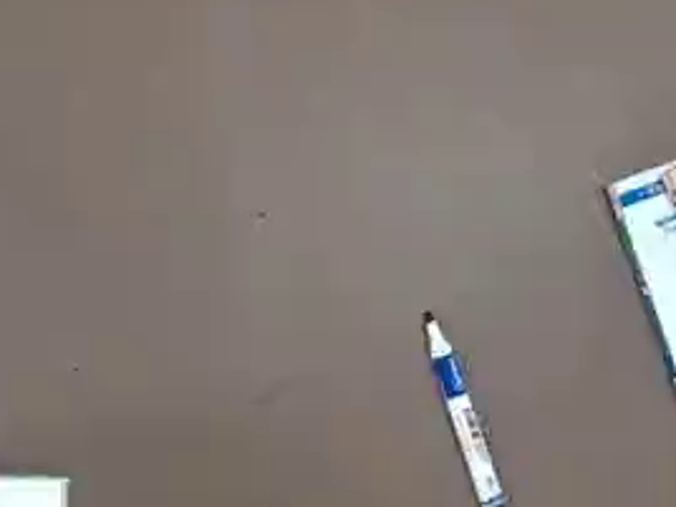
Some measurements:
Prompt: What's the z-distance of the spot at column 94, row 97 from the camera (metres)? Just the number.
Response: 0.646

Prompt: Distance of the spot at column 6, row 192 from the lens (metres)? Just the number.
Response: 0.641

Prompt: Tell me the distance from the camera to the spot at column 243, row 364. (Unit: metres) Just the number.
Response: 0.641

